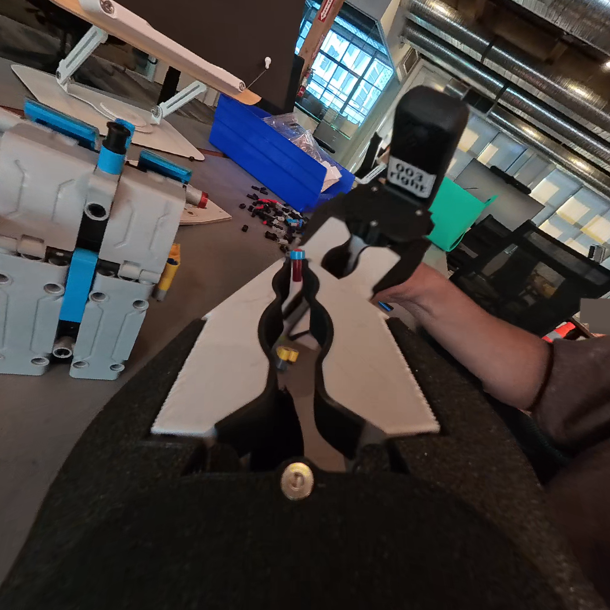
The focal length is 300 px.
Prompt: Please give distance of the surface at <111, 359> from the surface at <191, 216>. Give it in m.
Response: About 0.227 meters

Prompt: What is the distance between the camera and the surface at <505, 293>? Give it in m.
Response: About 1.329 meters

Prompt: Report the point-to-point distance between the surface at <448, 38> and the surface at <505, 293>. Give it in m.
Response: About 5.207 meters

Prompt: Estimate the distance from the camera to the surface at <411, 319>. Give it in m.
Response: About 0.493 meters

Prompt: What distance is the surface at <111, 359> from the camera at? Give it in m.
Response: About 0.155 meters

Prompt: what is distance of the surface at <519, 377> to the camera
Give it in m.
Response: About 0.369 meters

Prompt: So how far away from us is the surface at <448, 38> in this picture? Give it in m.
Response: About 4.332 meters

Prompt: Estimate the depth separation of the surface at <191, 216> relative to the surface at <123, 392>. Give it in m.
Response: About 0.266 meters

